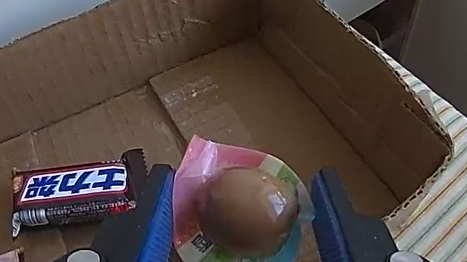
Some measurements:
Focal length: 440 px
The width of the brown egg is 0.03 meters.
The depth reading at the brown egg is 0.12 meters.
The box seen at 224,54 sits 0.28 meters from the camera.
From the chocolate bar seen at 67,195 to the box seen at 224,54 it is 0.14 meters.
